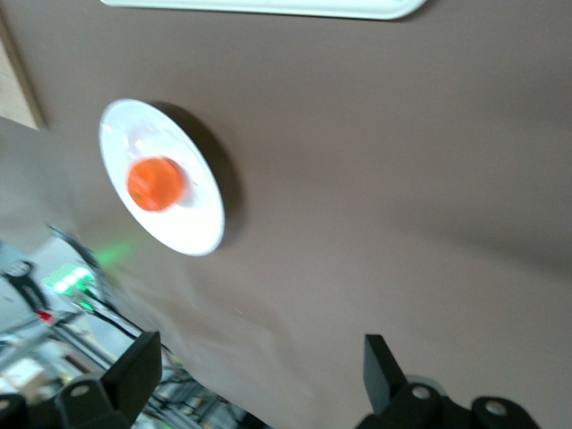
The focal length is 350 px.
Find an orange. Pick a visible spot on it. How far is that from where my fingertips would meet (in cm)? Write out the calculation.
Where the fingertips would meet: at (265, 341), depth ~ 16.4 cm
Orange: at (155, 183), depth ~ 42.9 cm
Ahead = object depth - fingertip depth = 42.9 - 16.4 = 26.5 cm
Right of the fingertips ~ -15.5 cm
Down from the fingertips ~ -10.0 cm
Total distance = sqrt(ahead**2 + right**2 + down**2) = sqrt(26.5**2 + (-15.5)**2 + (-10.0)**2) = 32.3 cm
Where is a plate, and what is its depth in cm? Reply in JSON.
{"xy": [194, 225], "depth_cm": 48.9}
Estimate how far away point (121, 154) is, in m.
0.48
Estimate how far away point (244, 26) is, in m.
0.32
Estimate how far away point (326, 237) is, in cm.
38.8
